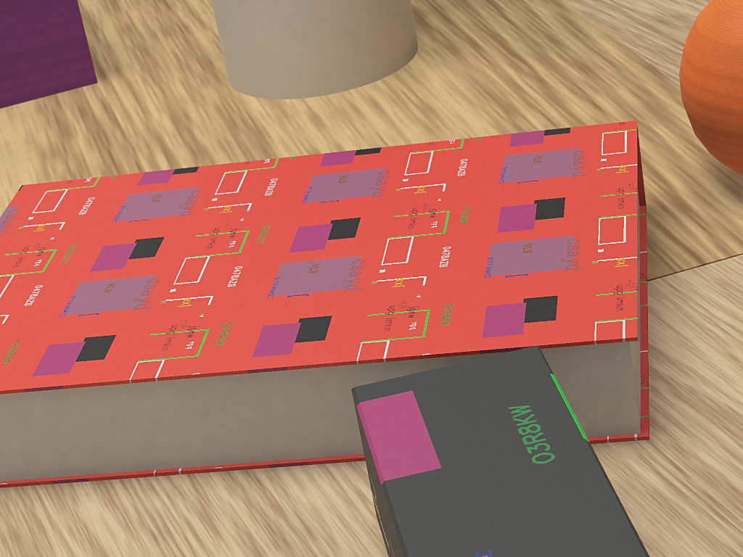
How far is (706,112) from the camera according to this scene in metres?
0.555

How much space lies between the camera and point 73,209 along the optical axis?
0.576 metres

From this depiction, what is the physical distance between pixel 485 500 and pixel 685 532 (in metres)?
0.065

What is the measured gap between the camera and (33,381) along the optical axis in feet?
1.574

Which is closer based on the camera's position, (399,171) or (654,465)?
(654,465)

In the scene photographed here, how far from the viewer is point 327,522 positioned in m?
0.454

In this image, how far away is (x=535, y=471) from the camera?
1.281 ft

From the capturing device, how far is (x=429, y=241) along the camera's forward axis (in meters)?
0.515

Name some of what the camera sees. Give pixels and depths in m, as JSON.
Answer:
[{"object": "book", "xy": [312, 298], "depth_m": 0.495}]

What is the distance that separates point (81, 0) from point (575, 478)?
0.544 metres

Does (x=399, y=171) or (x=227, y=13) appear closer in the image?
(x=399, y=171)

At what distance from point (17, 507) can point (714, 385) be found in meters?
0.181

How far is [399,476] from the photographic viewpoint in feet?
1.304

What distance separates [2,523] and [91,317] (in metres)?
0.062

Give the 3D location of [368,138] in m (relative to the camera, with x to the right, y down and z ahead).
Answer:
(-0.001, -0.049, 0.664)

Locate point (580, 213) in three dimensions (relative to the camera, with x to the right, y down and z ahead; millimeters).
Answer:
(57, -18, 514)

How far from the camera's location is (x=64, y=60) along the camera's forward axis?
0.757m

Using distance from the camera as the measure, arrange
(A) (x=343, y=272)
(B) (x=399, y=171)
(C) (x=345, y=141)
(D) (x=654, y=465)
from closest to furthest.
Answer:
(D) (x=654, y=465) → (A) (x=343, y=272) → (B) (x=399, y=171) → (C) (x=345, y=141)
